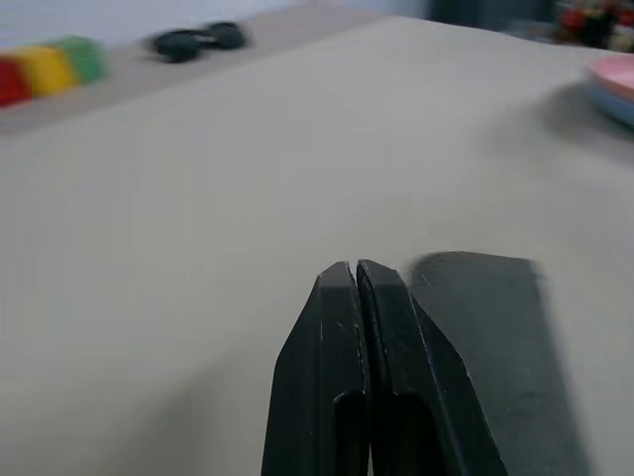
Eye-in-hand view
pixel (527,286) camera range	17.8 cm
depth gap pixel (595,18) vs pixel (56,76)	43.3 cm
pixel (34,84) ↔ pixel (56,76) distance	2.5 cm
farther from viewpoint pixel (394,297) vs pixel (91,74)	pixel (91,74)
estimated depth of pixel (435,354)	6.4 cm
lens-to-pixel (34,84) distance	41.9 cm
